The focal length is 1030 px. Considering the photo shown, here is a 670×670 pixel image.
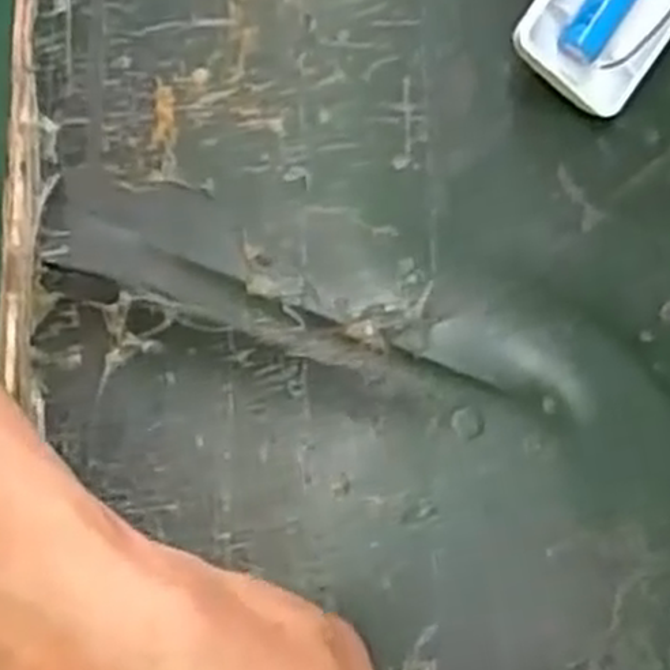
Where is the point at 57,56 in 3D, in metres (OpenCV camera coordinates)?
(-0.098, -0.097, 0.362)

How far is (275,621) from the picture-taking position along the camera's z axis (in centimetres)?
22.9

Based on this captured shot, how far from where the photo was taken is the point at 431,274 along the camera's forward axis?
34.0 cm

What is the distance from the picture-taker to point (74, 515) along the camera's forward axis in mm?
229

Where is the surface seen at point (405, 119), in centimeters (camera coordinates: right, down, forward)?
(2.3, -7.3, 35.5)

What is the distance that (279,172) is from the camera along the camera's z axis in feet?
1.150

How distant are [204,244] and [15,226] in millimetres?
65

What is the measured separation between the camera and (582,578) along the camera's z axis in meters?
0.314

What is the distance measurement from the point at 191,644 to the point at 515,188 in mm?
200

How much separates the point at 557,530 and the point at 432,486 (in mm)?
40

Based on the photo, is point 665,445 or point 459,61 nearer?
point 665,445

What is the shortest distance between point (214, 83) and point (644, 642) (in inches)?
9.00

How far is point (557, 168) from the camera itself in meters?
0.352

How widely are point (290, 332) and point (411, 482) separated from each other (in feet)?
0.200

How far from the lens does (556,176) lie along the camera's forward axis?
0.351m

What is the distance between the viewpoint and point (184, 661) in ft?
0.694

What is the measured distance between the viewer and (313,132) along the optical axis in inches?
13.94

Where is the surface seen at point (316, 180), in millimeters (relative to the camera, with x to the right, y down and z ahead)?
(-7, -52, 349)

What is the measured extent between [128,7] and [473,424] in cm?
19.0

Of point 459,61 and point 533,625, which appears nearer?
point 533,625
